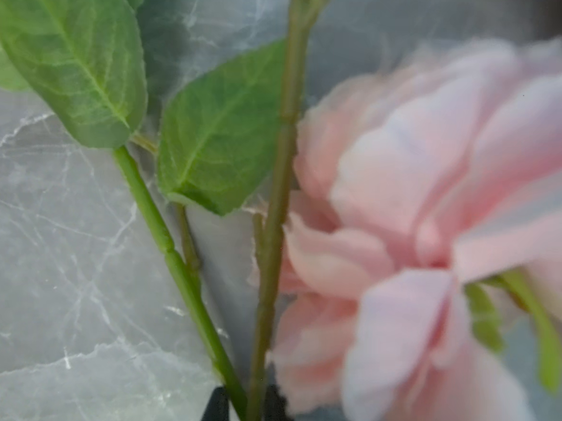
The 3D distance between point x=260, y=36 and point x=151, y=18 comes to four centimetres.
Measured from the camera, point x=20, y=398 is eleven centimetres away.
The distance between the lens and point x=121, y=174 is ten centimetres.
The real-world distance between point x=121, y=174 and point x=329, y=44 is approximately seven centimetres.
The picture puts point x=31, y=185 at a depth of eleven centimetres.
